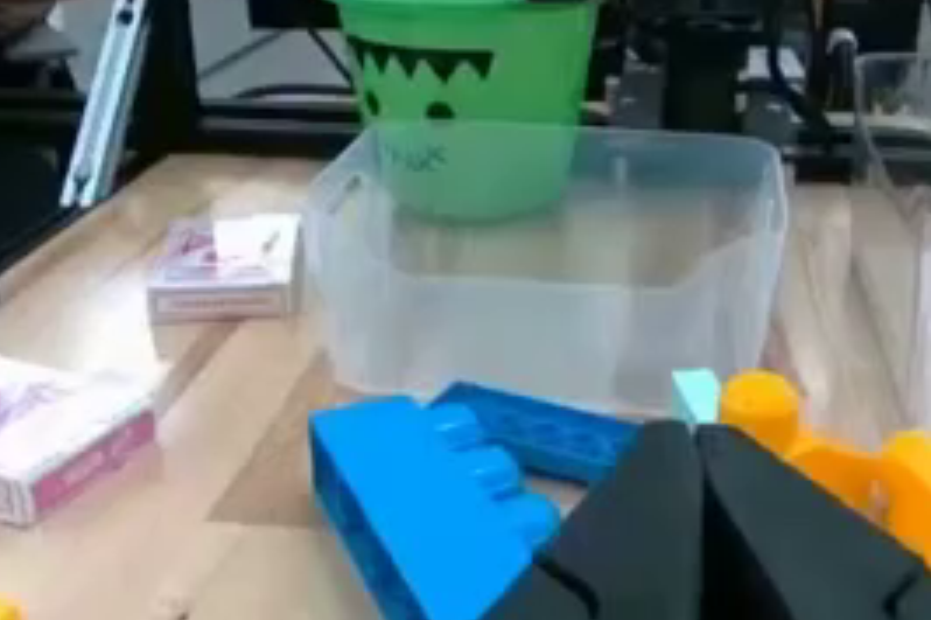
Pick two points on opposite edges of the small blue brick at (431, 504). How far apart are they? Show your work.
True span ~ 6.0 cm
Edge pixels: (347, 551), (509, 462)
Span in the image = sqrt((509 - 347)**2 + (551 - 462)**2) = 185 px
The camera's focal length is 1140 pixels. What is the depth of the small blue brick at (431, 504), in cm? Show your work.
Distance = focal length * true span / span in the image = 1140 * 6.0 / 185 = 37.0 cm
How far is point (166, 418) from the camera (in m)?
0.46
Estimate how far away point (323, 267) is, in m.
0.47
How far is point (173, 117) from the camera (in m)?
0.78
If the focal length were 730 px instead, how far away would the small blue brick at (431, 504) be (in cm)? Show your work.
Distance = focal length * true span / span in the image = 730 * 6.0 / 185 = 23.7 cm
